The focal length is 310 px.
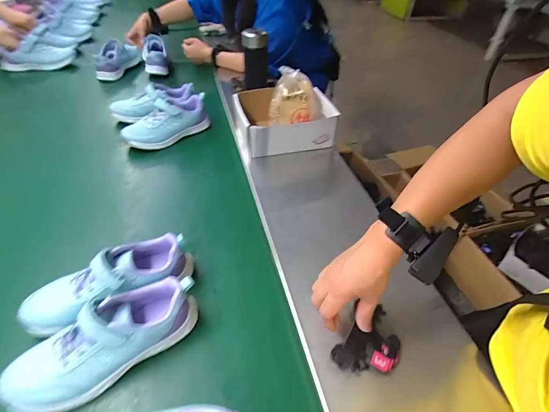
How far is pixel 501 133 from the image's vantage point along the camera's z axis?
12.50 inches

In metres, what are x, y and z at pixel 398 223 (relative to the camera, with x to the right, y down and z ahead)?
(0.143, 0.020, 0.357)

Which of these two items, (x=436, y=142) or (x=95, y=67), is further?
(x=436, y=142)

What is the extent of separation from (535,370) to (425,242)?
6.83 inches

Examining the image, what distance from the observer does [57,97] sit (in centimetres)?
111.0

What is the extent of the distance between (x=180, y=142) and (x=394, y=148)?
2176mm

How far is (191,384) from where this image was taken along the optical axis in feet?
1.337

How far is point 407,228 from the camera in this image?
356 mm

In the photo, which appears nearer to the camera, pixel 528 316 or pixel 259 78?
pixel 528 316

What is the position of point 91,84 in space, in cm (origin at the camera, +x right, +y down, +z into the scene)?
(-64.5, -42.9, 109.2)

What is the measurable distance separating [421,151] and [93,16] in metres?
1.969

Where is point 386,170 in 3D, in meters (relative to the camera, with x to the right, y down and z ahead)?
(0.736, -0.235, 2.036)

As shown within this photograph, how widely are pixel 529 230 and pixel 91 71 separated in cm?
162.4

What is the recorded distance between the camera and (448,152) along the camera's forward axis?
34.7 centimetres

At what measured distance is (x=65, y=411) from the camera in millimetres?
383

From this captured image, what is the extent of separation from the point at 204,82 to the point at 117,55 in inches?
13.24

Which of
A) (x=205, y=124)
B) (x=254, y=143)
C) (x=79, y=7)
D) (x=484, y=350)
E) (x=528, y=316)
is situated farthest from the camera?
(x=79, y=7)

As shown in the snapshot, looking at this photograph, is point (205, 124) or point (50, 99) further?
point (50, 99)

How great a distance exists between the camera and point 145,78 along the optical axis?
3.846 feet

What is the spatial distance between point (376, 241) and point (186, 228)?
40.7cm

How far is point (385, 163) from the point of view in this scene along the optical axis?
1.997 m

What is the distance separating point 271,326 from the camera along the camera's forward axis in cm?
50.4

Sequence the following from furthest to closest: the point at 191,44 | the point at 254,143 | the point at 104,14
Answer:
the point at 104,14, the point at 191,44, the point at 254,143
